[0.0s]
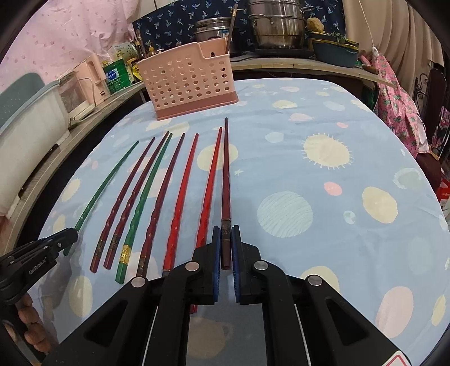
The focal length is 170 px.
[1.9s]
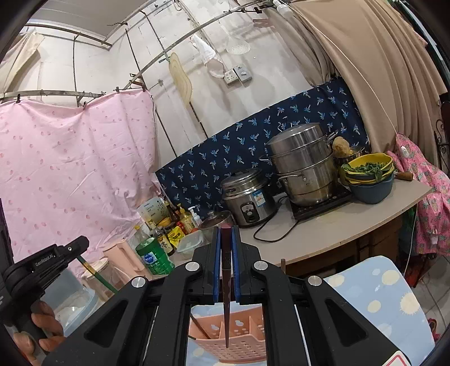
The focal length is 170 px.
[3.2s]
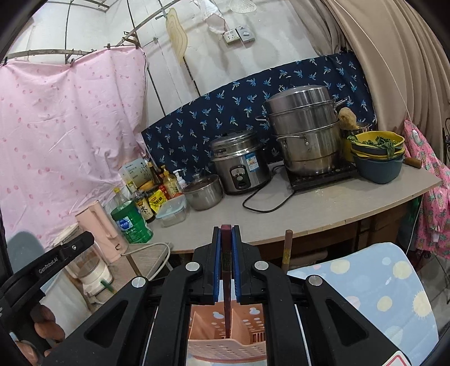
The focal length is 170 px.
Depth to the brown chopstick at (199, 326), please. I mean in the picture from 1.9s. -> 29.3 cm.
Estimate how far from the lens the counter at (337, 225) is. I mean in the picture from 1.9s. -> 54.3 cm.
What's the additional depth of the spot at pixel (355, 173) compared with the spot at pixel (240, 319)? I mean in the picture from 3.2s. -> 34.1 cm.
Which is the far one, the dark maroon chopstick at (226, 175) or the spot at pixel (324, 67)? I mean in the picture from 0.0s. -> The spot at pixel (324, 67).
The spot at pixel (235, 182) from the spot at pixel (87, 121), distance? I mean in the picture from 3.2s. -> 89.4 cm.
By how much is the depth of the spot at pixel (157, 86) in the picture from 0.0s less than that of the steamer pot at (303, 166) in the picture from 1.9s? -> 33.5 cm.
